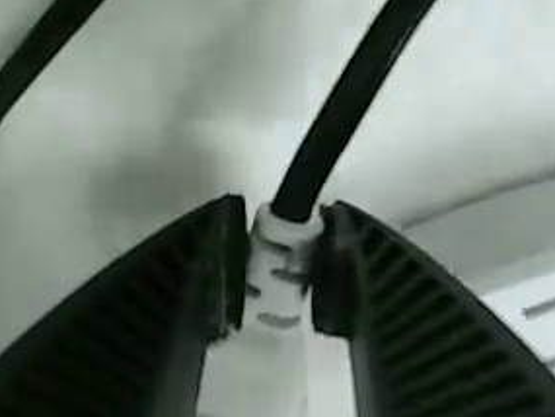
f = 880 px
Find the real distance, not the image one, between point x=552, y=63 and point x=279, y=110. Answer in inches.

My estimate is 1.7 in.

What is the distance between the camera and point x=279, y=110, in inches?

About 5.4 in.

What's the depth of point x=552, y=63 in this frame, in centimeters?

13.1 cm from the camera.

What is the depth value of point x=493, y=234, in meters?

Approximately 0.141 m.

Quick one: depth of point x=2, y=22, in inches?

Its depth is about 5.1 in.

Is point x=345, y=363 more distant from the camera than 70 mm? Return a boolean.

true

